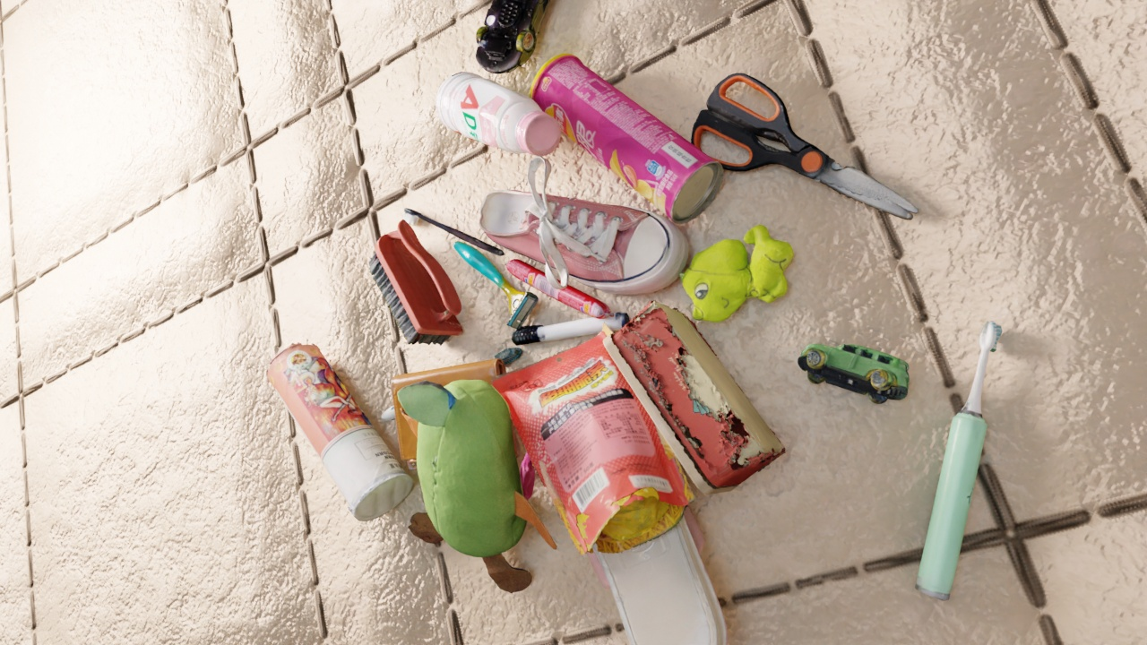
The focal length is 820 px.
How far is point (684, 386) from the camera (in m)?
0.686
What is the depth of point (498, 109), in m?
0.813
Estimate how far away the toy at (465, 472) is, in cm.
78.5
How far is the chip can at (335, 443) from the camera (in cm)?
92.3
